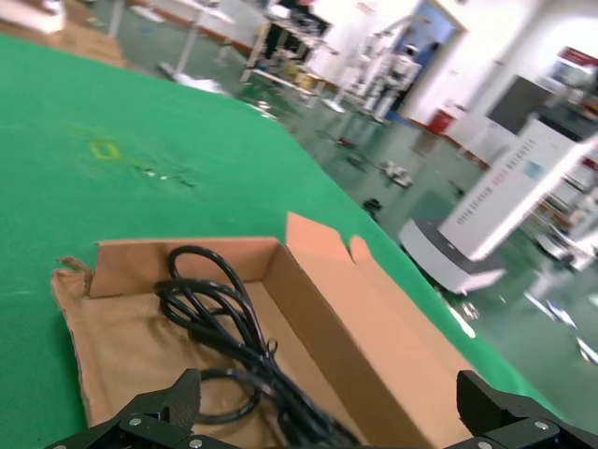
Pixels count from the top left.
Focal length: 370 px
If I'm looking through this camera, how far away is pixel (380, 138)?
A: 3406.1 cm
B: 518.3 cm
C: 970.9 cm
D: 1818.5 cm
B
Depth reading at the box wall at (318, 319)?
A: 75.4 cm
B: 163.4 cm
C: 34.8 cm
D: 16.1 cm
C
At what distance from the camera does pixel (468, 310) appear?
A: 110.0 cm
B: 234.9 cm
B
